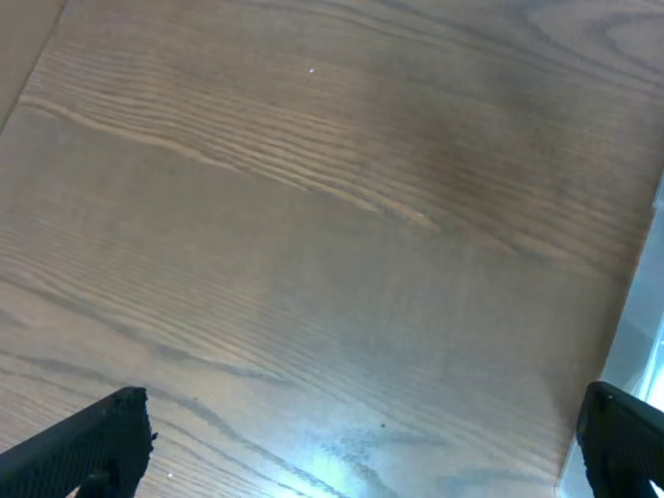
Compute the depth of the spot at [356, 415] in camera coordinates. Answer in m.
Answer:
0.409
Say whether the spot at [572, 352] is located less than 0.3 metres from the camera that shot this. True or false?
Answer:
false
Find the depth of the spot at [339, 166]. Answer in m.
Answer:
0.460
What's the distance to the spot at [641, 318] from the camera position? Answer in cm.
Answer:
34.0
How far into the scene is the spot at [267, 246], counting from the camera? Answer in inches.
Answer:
17.9
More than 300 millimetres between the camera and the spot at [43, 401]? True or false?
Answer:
true
